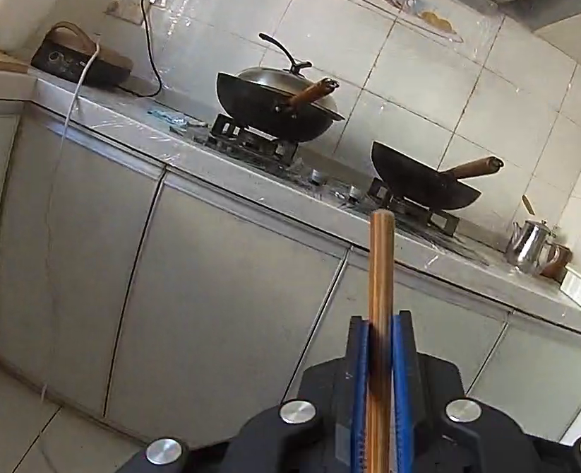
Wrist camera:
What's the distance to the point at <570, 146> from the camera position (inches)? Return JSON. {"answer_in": 51.0}
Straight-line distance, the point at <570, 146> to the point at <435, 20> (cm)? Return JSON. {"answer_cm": 66.7}
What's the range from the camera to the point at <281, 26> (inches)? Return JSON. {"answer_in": 49.7}
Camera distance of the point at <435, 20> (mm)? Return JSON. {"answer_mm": 1228}
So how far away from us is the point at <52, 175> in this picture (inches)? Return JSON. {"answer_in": 32.7}
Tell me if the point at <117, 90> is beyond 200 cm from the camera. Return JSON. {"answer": false}
